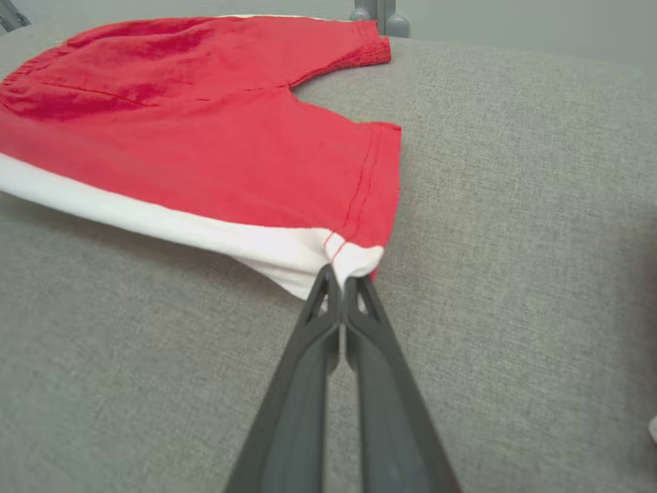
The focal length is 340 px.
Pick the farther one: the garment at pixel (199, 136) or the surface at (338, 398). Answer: the garment at pixel (199, 136)
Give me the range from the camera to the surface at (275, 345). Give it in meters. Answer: approx. 0.170 m
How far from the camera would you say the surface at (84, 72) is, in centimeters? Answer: approx. 25.5 cm
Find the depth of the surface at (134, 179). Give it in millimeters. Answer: approx. 180 mm
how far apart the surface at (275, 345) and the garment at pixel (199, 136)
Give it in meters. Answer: approx. 0.151 m
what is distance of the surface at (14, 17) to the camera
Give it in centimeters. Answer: approx. 89.6 cm
